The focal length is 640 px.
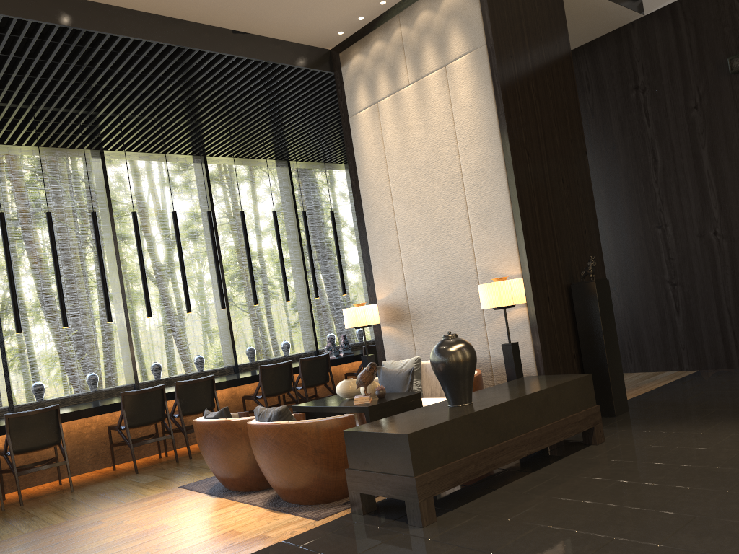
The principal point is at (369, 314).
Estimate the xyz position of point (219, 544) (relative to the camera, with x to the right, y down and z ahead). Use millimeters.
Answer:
(-877, 1349, 3743)

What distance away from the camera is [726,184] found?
275 inches

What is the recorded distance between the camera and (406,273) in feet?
21.6

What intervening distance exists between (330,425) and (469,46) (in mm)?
3639

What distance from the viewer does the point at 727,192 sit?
275 inches

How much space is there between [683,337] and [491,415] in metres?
4.61

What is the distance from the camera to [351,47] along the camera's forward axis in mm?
6832

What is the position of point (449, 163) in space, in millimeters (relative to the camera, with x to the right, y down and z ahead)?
(755, -1422, 5995)

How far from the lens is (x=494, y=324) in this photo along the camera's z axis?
5.81 m

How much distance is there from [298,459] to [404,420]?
75 cm

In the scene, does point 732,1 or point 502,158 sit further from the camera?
point 732,1

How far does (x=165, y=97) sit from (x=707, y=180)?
20.0 feet

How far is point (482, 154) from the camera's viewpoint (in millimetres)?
5703

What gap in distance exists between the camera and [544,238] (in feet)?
18.5

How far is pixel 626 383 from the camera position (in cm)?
730

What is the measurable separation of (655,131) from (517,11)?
2751 millimetres

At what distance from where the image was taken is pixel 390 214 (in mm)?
6677

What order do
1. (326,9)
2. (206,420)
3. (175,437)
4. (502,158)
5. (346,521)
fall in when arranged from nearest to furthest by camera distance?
(346,521)
(206,420)
(502,158)
(326,9)
(175,437)

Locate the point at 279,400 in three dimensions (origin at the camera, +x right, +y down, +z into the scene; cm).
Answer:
(-114, 109, 811)

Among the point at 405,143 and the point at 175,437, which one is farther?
the point at 175,437

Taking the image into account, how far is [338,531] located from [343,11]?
16.2 ft

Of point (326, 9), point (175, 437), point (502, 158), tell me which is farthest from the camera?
point (175, 437)

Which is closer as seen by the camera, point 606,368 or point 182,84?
point 606,368
